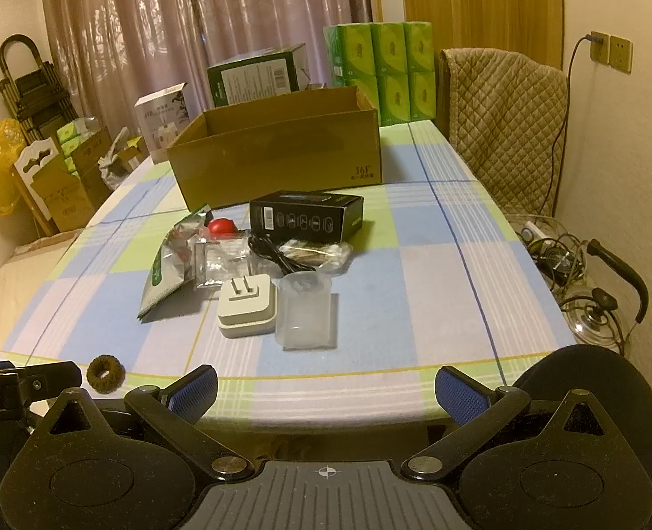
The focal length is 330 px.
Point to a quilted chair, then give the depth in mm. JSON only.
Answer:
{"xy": [506, 113], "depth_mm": 779}

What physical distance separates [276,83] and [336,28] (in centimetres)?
18.5

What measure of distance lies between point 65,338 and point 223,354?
0.865 feet

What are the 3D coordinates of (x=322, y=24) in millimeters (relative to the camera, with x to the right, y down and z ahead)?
(-17, -1182, 1332)

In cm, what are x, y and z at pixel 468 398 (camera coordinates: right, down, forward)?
(4.8, 4.4, 9.8)

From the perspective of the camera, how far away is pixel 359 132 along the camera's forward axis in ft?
1.559

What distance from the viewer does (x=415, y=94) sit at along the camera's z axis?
729 mm

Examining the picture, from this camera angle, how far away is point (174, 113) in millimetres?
722

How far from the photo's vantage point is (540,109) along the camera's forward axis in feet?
2.471

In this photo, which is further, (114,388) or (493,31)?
(493,31)

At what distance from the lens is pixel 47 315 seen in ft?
1.288

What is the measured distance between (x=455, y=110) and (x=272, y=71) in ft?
1.593

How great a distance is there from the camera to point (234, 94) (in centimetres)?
68.5

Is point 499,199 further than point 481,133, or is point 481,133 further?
point 499,199

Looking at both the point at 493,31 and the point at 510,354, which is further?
the point at 493,31

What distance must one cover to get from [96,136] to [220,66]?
1.024m

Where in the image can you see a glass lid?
(591,310)

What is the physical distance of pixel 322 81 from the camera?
1527mm

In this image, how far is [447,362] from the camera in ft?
0.895
